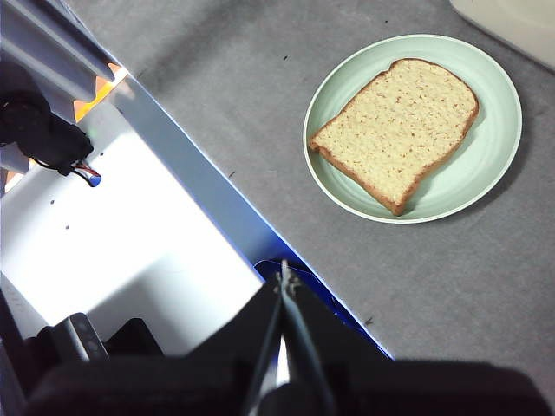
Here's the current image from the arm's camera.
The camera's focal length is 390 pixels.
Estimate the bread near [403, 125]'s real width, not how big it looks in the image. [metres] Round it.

I'd say 0.14 m.

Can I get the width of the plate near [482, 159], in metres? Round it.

Approximately 0.20 m.

